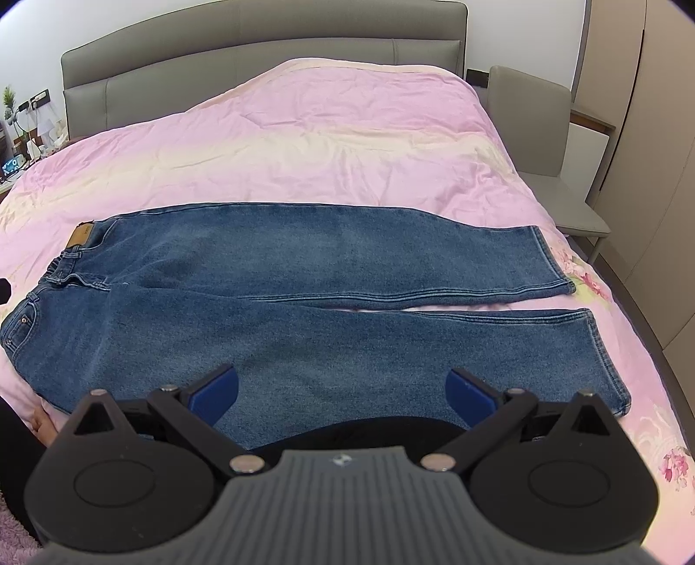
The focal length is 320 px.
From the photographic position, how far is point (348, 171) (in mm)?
667

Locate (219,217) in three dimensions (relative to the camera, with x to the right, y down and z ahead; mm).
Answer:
(-221, -134, 549)

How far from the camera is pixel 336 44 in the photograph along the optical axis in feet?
3.400

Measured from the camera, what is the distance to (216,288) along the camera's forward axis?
0.433 metres

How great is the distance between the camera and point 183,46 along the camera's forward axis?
37.93 inches

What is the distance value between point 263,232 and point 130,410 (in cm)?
47.1

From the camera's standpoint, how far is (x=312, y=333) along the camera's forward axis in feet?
1.190

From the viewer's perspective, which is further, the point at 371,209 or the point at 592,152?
the point at 592,152

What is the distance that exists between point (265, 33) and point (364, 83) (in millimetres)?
539

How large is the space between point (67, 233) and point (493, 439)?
0.819 m

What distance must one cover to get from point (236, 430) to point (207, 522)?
29.2 centimetres

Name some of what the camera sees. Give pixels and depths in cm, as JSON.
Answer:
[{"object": "grey chair", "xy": [547, 144], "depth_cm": 104.5}, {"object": "pink bedspread", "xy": [304, 144], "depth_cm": 75.3}]

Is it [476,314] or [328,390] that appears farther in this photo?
[476,314]

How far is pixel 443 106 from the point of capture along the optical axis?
862mm

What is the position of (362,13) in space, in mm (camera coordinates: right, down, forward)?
(88, -1151, 973)

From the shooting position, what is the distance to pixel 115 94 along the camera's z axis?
98.4 cm

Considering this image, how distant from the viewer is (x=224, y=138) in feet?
2.621

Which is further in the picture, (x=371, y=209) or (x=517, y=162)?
(x=517, y=162)
